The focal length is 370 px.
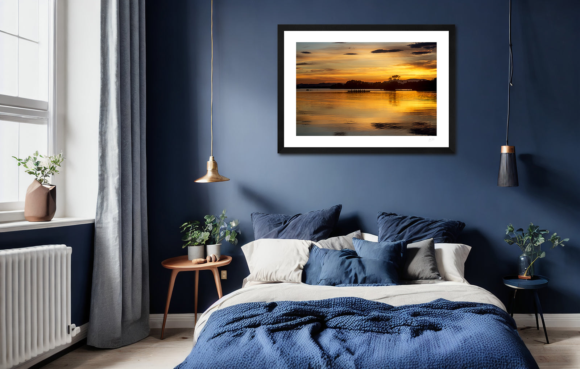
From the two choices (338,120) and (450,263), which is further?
(338,120)

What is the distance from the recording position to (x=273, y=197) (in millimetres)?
3146

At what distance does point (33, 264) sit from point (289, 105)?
2132 millimetres

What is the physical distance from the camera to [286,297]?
2068 mm

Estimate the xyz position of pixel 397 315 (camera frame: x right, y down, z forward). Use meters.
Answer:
(0.52, 0.63, 1.77)

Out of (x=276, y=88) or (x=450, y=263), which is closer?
(x=450, y=263)

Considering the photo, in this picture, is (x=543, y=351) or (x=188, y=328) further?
(x=188, y=328)

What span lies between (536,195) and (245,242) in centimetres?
248

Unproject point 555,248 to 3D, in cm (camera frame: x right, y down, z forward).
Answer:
(221, 54, 305)

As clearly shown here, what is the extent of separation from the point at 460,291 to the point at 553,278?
1.51 meters

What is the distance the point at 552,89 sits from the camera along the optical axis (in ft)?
10.0

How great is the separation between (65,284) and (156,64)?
1.87m

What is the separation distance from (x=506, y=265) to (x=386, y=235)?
111cm

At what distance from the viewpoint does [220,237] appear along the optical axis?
302 centimetres

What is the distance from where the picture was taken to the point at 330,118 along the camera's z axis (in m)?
3.12

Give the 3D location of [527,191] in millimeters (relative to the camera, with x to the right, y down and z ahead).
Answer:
(1992, 59, 3061)

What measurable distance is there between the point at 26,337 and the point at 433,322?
2276 millimetres

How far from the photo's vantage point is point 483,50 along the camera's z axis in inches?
121

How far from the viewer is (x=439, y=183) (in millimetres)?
3094

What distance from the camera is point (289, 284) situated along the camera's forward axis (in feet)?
7.35

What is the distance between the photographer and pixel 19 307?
2.10 metres
